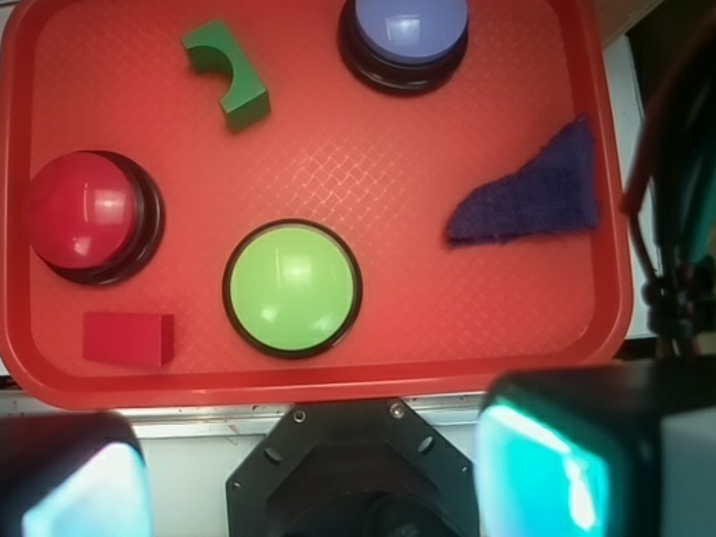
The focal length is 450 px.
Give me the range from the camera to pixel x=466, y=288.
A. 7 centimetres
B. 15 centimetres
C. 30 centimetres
C. 30 centimetres
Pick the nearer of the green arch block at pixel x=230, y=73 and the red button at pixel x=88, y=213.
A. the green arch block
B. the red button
B. the red button
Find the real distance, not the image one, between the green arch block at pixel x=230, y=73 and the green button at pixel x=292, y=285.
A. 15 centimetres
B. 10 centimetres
A. 15 centimetres
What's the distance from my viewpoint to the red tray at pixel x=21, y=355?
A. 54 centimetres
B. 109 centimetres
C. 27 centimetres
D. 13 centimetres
C. 27 centimetres
